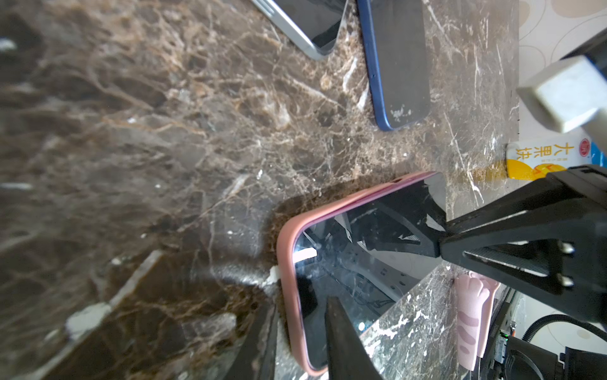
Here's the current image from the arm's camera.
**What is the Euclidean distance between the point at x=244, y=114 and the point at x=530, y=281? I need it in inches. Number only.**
7.9

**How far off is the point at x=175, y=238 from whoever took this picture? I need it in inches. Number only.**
2.9

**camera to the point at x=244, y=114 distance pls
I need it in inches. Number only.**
3.5

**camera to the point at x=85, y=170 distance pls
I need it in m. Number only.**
0.061

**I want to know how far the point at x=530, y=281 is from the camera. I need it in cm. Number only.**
14.0

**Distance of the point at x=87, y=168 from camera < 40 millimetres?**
Nope

